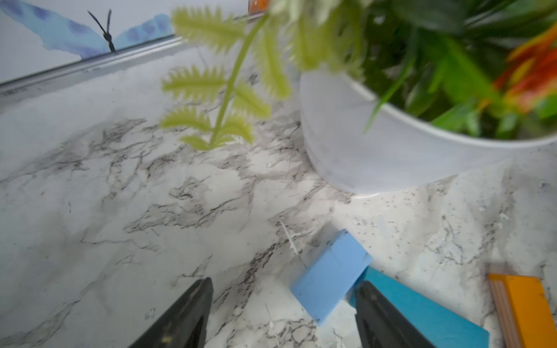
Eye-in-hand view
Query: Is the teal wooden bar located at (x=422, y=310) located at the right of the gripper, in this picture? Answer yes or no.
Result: yes
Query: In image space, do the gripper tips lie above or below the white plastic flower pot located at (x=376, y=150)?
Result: below
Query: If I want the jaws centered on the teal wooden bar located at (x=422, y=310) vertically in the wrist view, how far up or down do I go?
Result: 54 millimetres down
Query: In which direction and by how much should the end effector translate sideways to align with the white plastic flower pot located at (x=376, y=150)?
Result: 43 millimetres right
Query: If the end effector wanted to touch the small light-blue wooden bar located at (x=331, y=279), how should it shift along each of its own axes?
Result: 37 millimetres right, 39 millimetres down and 33 millimetres forward
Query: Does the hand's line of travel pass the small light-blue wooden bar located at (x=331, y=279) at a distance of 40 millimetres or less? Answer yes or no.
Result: no
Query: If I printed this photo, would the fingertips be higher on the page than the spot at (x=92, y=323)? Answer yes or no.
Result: yes
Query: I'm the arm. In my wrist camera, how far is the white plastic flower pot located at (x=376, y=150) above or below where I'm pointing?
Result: 58 millimetres up
